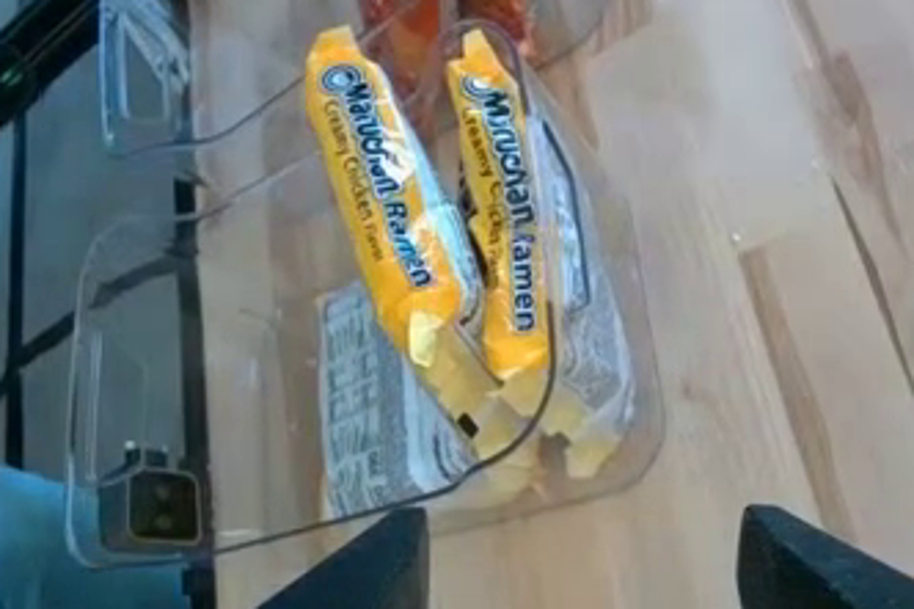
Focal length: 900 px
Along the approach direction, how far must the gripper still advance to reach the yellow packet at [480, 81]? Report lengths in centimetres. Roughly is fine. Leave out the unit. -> 23
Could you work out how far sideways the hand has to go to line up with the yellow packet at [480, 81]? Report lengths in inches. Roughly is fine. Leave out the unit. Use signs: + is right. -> -1
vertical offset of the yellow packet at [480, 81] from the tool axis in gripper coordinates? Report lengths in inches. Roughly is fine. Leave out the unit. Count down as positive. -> -2
